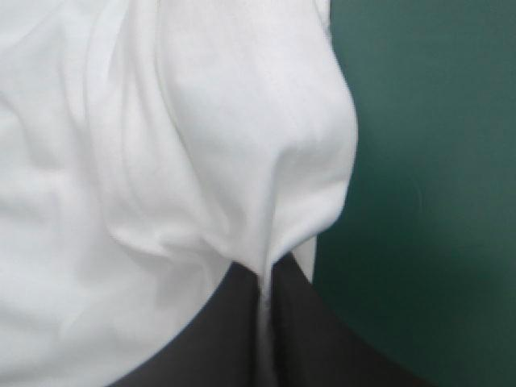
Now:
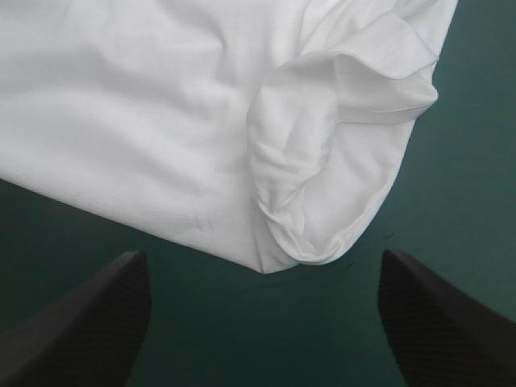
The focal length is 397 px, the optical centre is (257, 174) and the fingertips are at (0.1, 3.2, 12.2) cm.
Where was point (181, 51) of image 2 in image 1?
out of view
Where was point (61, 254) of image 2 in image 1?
out of view
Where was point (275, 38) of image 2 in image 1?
[69, 89]
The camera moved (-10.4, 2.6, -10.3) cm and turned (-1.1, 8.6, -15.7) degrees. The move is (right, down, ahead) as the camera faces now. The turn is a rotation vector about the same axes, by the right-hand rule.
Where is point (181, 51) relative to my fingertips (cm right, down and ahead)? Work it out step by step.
Same point in image 1: out of view, so can't triangulate
Estimated depth: about 28.1 cm
Right of the camera = (x - centre x) * depth / focal length = (181 - 257) * 28.1 / 397 = -5.4 cm
Down from the camera = (y - centre y) * depth / focal length = (51 - 174) * 28.1 / 397 = -8.7 cm
Offset = (right, down, depth) - fingertips = (-5.4, -8.7, 28.1) - (0.1, 3.2, 12.2) = (-5.5, -11.9, 15.9) cm
If I closed now, would that point be between the fingertips? no
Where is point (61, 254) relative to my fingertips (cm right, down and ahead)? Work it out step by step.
Same point in image 1: out of view, so can't triangulate
Estimated depth: about 31.1 cm
Right of the camera: about -15.1 cm
Down from the camera: about 6.2 cm
Offset = (right, down, depth) - fingertips = (-15.1, 6.2, 31.1) - (0.1, 3.2, 12.2) = (-15.2, 3.0, 18.9) cm
If I closed now, would that point be between the fingertips? no
